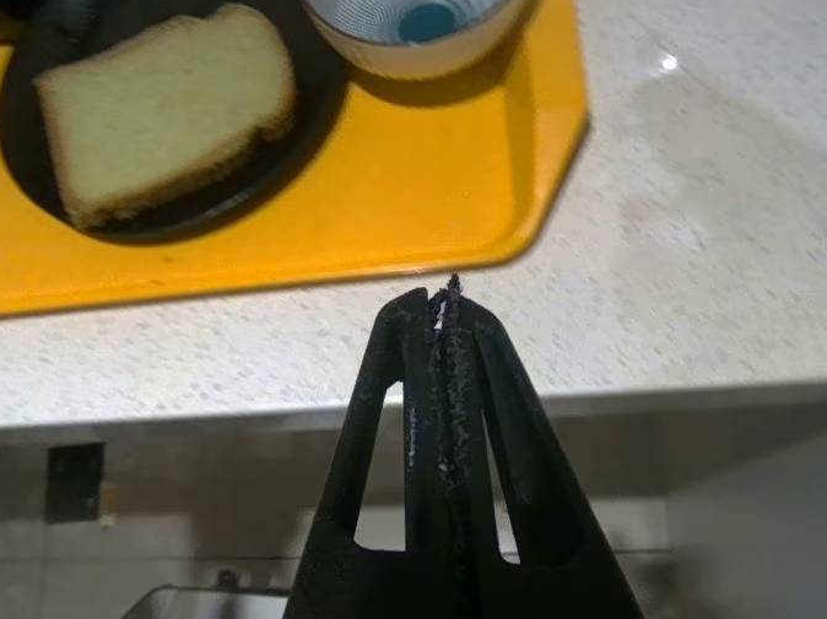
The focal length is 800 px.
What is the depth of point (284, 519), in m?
1.26
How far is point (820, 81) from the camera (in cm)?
39.6
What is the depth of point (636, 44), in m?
0.42
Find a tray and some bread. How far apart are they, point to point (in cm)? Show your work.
Tray: pixel (422, 193), depth ≈ 40.9 cm
Bread: pixel (161, 109), depth ≈ 41.6 cm
Offset across the image ≈ 14.4 cm
Depth offset = 41.6 − 40.9 = 0.7 cm
Total distance = √(offset across the image² + depth offset²) = √(14.4² + 0.7²) = 14.4 cm
